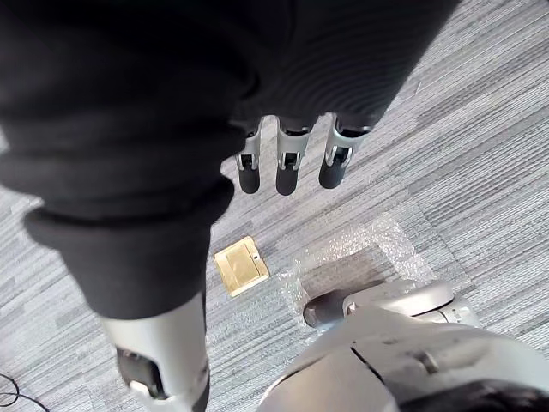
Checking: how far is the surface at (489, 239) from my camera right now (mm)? 543
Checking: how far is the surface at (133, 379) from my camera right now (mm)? 76
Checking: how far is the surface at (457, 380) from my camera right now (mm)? 100
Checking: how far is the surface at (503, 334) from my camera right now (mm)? 522
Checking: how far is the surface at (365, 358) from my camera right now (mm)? 122
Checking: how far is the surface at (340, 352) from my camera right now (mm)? 134
